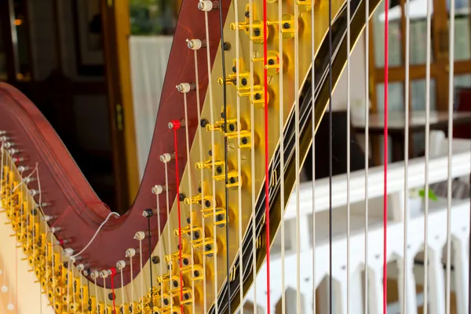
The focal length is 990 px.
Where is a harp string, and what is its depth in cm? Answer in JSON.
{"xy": [213, 158], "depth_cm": 84.9}
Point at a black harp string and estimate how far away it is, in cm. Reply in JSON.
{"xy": [151, 261], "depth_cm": 96.2}
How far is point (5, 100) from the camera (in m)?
1.257
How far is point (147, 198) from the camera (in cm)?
94.8
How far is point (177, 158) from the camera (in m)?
0.890
